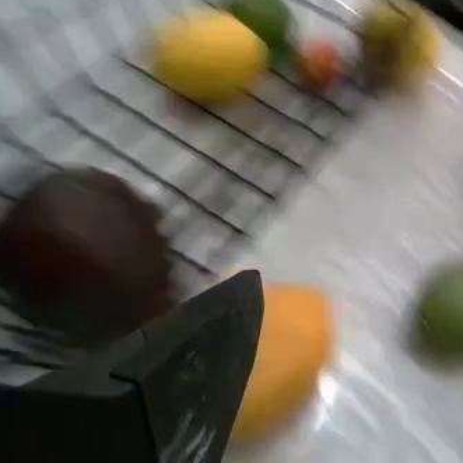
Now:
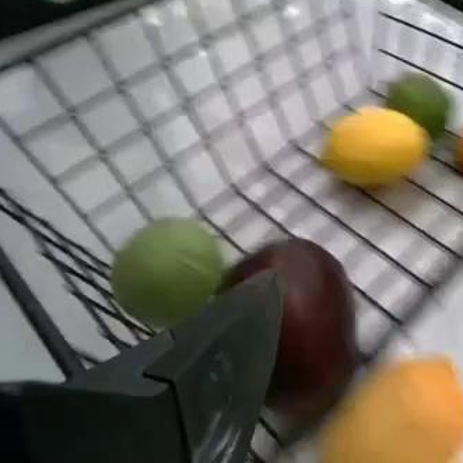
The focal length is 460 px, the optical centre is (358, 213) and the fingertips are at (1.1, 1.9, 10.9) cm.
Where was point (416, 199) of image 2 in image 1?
[256, 113]
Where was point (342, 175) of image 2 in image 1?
[175, 89]
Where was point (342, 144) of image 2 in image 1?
[173, 54]
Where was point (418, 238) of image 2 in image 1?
[260, 151]
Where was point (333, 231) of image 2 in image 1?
[167, 147]
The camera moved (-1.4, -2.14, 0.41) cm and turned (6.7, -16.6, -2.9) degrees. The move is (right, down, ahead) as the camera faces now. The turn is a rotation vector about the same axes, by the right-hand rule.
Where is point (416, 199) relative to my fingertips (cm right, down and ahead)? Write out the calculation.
Match in image 1: (256, 113)
Lens distortion: small
Corrected for the turn = (256, 113) rotated by (-6.7, 16.6, 2.9) degrees = (395, 168)
Disparity in y = 168 - 199 = -31 px
Pixels from centre = 168 - 213 = -45 px
Depth = (focal length · move down - pixels from centre · move ahead) / disparity = (460 · (-2.14) - (-45) · 0.41) / (-31) = (-984.4 - (-18.45)) / (-31) = -965.95 / (-31) = 31.2 cm
Right of the camera = (x - centre x) · depth / focal length = (416 - 358) · 31.2 / 460 = 3.9 cm
Down from the camera = (y - centre y) · depth / focal length = (199 - 213) · 31.2 / 460 = -0.9 cm
Offset = (right, down, depth) - fingertips = (3.9, -0.9, 31.2) - (1.1, 1.9, 10.9) = (2.8, -2.8, 20.3) cm
Between the fingers? no
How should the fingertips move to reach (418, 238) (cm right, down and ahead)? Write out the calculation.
Match in image 1: (260, 151)
Lens distortion: small
Corrected for the turn = (260, 151) rotated by (-6.7, 16.6, 2.9) degrees = (397, 205)
Disparity in y = 205 - 238 = -33 px
Pixels from centre = 205 - 213 = -8 px
Depth = (focal length · move down - pixels from centre · move ahead) / disparity = (460 · (-2.14) - (-8) · 0.41) / (-33) = (-984.4 - (-3.28)) / (-33) = -981.12 / (-33) = 29.7 cm
Right of the camera = (x - centre x) · depth / focal length = (418 - 358) · 29.7 / 460 = 3.9 cm
Down from the camera = (y - centre y) · depth / focal length = (238 - 213) · 29.7 / 460 = 1.6 cm
Offset = (right, down, depth) - fingertips = (3.9, 1.6, 29.7) - (1.1, 1.9, 10.9) = (2.8, -0.3, 18.8) cm
Between the fingers? no
